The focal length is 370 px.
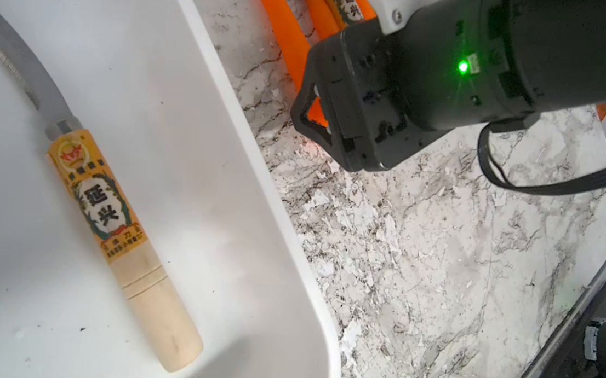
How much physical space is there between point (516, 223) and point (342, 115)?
320 mm

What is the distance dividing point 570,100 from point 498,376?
1.025ft

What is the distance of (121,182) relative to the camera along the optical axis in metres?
0.210

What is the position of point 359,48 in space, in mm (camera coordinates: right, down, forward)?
(27, -63, 180)

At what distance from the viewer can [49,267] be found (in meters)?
0.185

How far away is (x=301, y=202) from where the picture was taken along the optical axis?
275 mm

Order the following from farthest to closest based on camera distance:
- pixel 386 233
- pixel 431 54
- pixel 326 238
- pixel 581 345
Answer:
1. pixel 581 345
2. pixel 386 233
3. pixel 326 238
4. pixel 431 54

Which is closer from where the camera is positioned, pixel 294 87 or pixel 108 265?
pixel 108 265

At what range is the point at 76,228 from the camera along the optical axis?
19.4 cm

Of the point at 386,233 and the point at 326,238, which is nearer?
the point at 326,238

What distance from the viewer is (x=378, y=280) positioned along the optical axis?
303 mm

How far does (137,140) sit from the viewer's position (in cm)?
21.9

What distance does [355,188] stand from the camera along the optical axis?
0.305 metres

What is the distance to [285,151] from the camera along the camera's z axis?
27.5 cm

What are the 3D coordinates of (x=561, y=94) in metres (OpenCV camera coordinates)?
(0.096, -0.033, 0.142)

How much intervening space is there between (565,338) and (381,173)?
30.4cm

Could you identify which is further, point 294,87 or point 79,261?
point 294,87

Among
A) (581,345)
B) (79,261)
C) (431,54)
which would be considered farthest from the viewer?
(581,345)

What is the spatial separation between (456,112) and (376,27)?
55 mm

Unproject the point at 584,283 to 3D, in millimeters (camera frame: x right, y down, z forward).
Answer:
(352, 111, 470)

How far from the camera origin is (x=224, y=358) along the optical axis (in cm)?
22.7

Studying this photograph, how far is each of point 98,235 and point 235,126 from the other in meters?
0.087

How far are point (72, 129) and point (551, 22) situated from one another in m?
0.212
